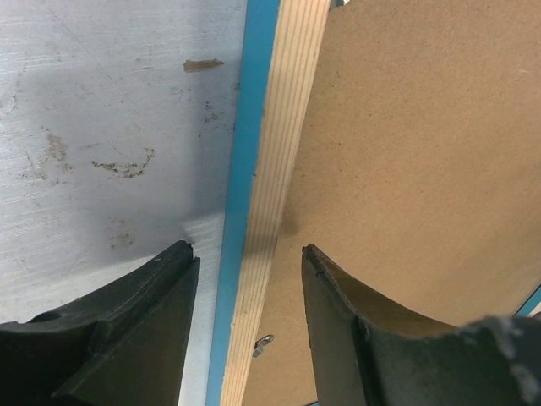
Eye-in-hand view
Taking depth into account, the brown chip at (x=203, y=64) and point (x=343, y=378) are 0.093m apart.
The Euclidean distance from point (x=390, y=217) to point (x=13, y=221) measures 0.159m.
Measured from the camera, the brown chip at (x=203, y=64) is 0.112m away.
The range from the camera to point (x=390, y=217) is 0.184m.
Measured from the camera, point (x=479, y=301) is 0.306m away.
